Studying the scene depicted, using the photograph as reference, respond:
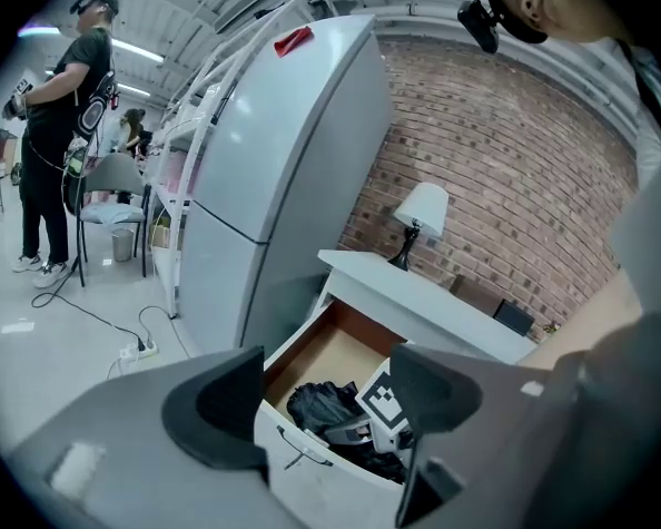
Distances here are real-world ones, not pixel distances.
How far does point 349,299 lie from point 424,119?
106.1cm

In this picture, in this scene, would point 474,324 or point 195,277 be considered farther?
point 195,277

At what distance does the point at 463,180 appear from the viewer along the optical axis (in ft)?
2.134

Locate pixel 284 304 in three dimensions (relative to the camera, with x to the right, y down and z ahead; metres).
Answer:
(-0.201, 0.174, 0.705)

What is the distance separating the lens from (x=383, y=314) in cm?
34.0

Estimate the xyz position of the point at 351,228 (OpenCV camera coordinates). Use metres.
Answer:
(0.116, -0.202, 0.933)

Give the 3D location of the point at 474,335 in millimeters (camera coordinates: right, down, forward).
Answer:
(285, 141, 255)

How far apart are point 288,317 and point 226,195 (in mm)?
601

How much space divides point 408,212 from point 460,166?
0.463 m

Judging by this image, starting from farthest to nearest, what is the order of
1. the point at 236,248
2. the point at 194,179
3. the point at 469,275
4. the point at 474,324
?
the point at 469,275 > the point at 194,179 > the point at 236,248 > the point at 474,324

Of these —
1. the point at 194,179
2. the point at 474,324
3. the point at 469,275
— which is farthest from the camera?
the point at 469,275

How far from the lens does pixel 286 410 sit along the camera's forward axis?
0.283 meters

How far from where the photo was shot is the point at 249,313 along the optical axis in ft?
1.736

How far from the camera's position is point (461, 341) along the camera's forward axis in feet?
0.844

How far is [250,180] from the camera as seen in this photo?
0.409 m

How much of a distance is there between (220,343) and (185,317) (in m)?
0.388

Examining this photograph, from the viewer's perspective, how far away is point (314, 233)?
25.30 inches

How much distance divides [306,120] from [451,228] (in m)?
0.761

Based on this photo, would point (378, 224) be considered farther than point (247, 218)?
Yes

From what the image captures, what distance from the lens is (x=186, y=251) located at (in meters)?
0.633

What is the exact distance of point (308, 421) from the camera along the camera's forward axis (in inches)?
9.09

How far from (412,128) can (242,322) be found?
48.44 inches

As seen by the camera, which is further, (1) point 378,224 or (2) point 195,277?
(1) point 378,224
